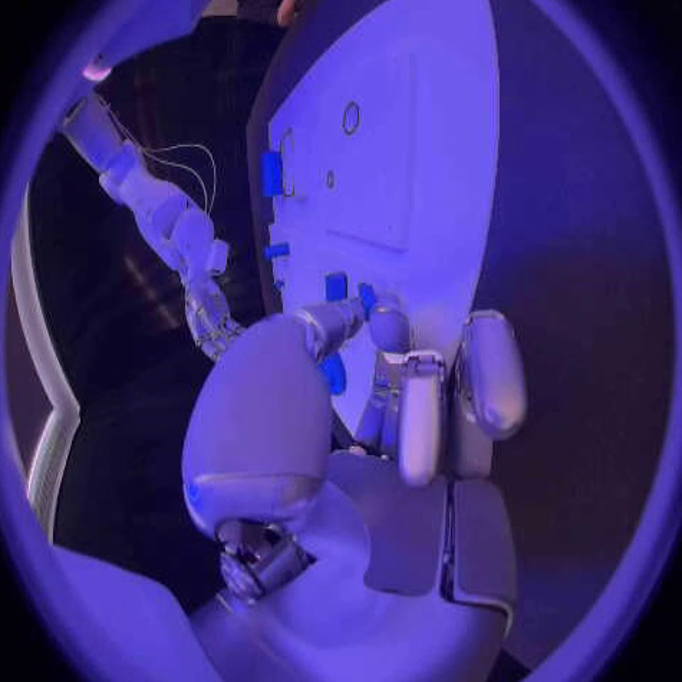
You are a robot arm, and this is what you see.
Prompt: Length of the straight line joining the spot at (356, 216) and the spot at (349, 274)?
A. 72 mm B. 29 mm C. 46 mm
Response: C.

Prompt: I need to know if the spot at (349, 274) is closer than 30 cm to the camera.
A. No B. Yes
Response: B.

